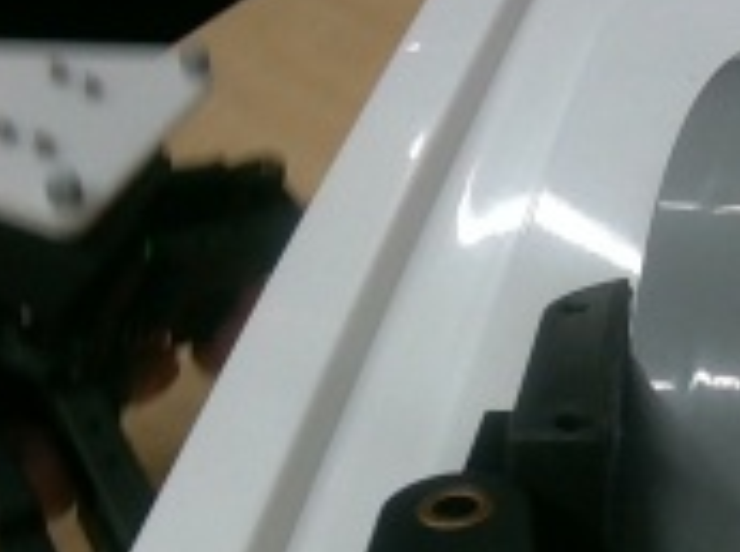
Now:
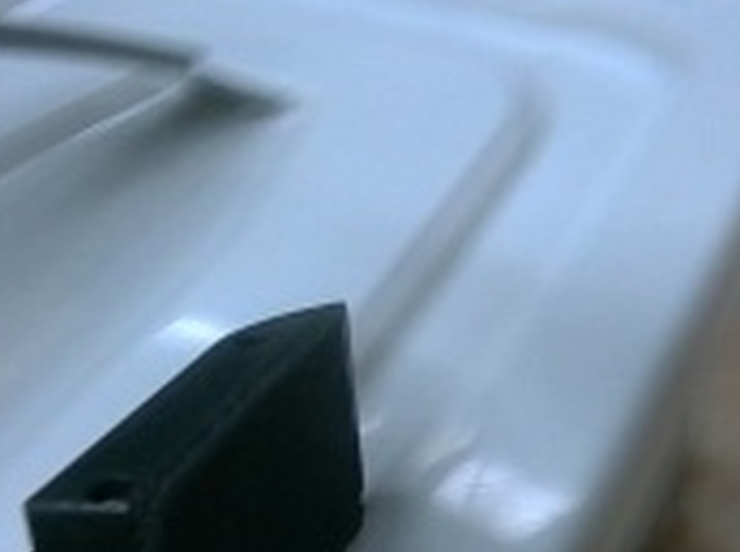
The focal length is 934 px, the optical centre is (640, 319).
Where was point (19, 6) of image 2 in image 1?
[539, 50]
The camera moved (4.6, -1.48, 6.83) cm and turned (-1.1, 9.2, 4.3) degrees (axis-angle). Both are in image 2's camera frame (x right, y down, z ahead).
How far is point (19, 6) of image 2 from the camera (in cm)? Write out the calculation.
Match in image 1: (539, 50)
Lens distortion: small
With the camera's turn undone = (539, 50) rotated by (1.1, -9.2, -4.3) degrees = (361, 36)
Parallax in x = 361 − 19 = 342 px
Pixels from centre = 361 − 640 = -279 px
Depth = (focal length × move right − pixels from centre × move ahead) ÷ parallax = (934 × 4.6 − (-279) × 6.83) ÷ 342 = (4296.4 − (-1905.57)) ÷ 342 = 6201.97 ÷ 342 = 18.1 cm
